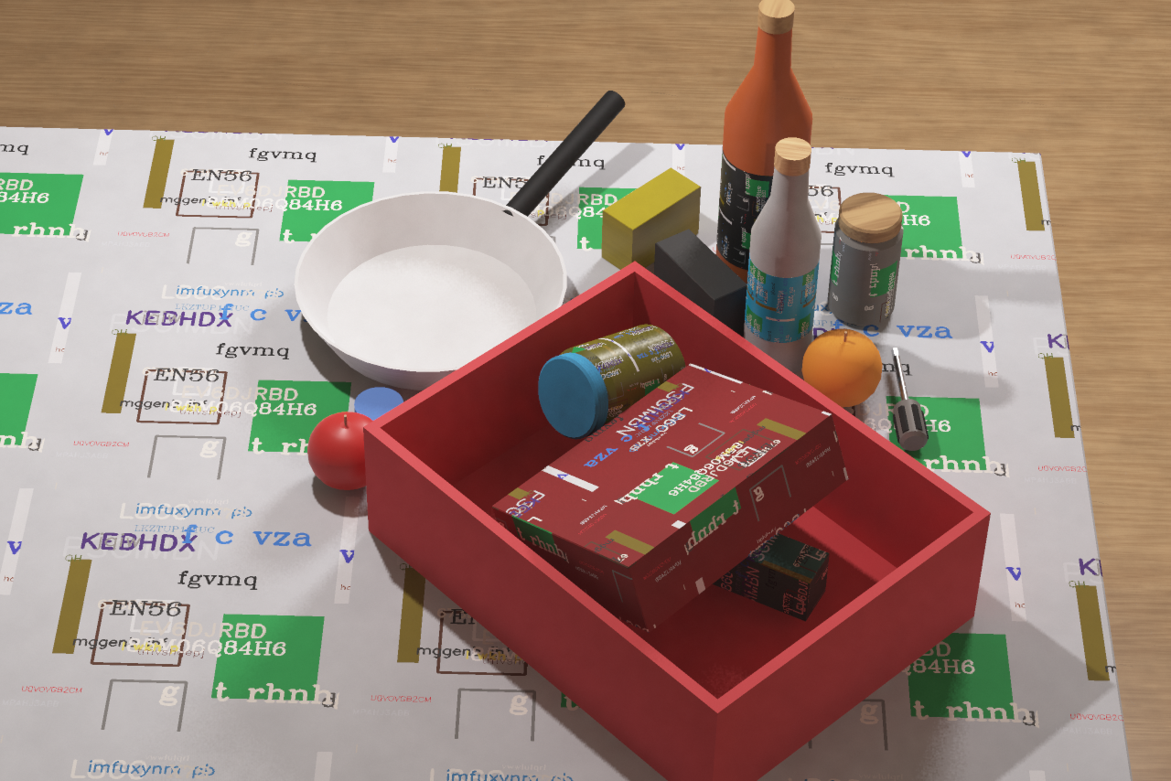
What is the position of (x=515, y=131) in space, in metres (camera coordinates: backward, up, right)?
(-4.049, 0.362, -0.098)

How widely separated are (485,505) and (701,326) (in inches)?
9.20

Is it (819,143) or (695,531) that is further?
(819,143)

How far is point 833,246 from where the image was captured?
100.24 inches

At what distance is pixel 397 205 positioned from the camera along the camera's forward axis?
263.5 centimetres

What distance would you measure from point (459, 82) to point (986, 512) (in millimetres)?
2009

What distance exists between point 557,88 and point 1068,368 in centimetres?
169.0

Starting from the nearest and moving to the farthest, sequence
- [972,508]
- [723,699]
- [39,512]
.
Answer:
[723,699]
[972,508]
[39,512]

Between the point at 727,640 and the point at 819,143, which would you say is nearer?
the point at 727,640

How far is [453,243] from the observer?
2.647 meters

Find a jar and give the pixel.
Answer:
(865, 259)

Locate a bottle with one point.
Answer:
[784, 262]

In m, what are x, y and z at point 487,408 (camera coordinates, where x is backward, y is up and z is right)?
(-2.404, -0.015, -0.082)

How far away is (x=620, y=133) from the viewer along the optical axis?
159.37 inches

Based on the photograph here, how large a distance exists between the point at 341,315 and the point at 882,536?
539 mm

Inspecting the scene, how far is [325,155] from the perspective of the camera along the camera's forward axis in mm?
2746

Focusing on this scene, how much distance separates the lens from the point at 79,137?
2760 mm

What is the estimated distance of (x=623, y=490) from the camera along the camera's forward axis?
223.4cm

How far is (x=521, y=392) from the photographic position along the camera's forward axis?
2427 millimetres
